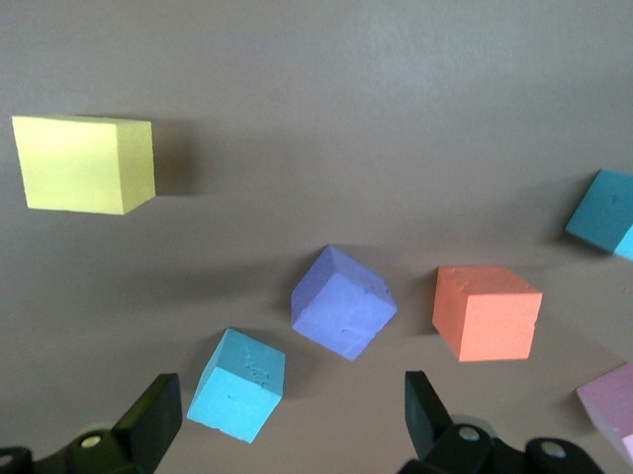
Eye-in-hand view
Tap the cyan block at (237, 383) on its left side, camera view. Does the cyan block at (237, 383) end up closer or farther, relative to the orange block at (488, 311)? closer
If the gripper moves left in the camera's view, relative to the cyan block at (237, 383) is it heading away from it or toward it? toward it
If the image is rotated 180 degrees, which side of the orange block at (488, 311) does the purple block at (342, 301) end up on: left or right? right
